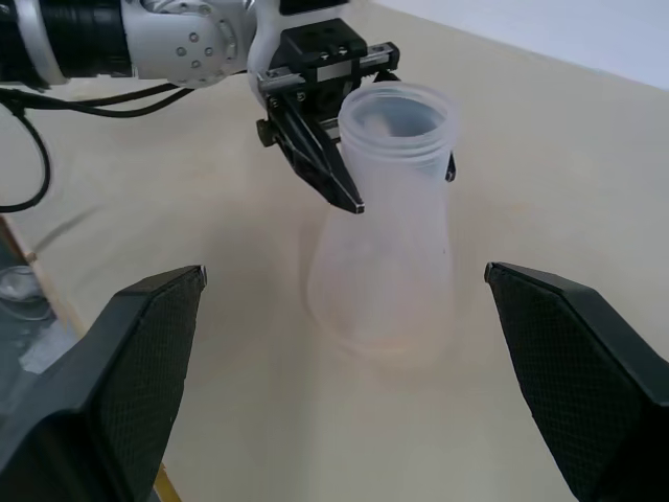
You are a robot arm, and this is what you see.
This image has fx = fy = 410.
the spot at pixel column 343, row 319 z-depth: 9.5 inches
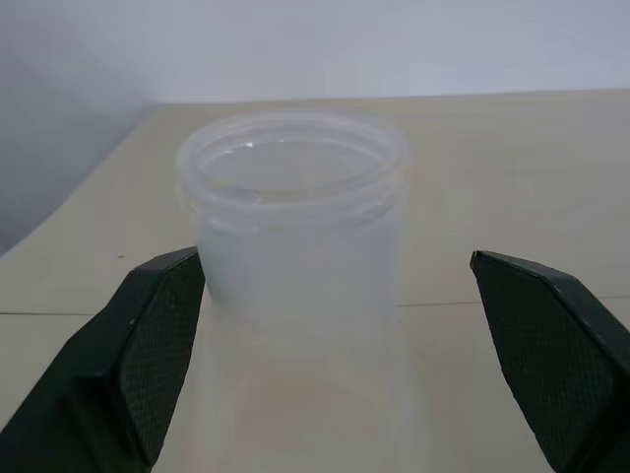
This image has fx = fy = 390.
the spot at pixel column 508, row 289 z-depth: 3.3 inches
